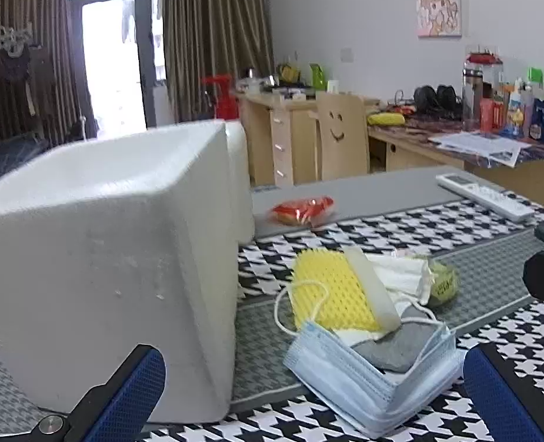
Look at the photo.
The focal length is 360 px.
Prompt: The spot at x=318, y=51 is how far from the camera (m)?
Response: The camera is 2.606 m from the spot at x=318, y=51.

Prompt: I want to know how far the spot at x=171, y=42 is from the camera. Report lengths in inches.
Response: Approximately 130.2 in.

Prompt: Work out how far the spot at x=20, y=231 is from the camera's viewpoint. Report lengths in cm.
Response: That's 14.9 cm.

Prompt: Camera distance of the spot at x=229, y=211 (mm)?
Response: Close to 305 mm.

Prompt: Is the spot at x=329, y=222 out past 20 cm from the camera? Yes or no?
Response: yes

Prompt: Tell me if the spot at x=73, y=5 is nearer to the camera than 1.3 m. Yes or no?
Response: no

